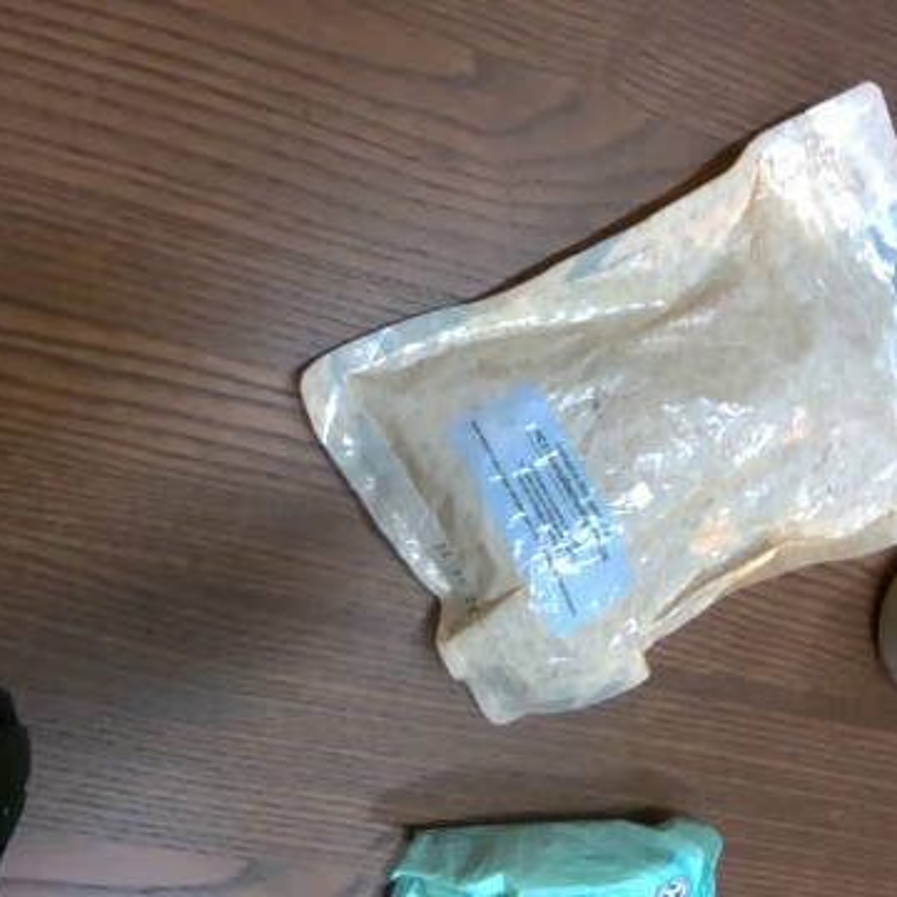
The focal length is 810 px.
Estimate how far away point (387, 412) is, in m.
0.265
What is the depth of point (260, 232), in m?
0.261
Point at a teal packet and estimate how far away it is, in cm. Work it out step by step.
Position in the image: (616, 858)
Edges: (404, 858), (718, 858)
Size in the image = 718 − 404 = 314 px
Real size ≈ 11.3 cm
Depth = focal length × real size / size in the image = 810 × 11.3 / 314 = 29.1 cm
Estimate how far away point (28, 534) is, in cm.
25.1
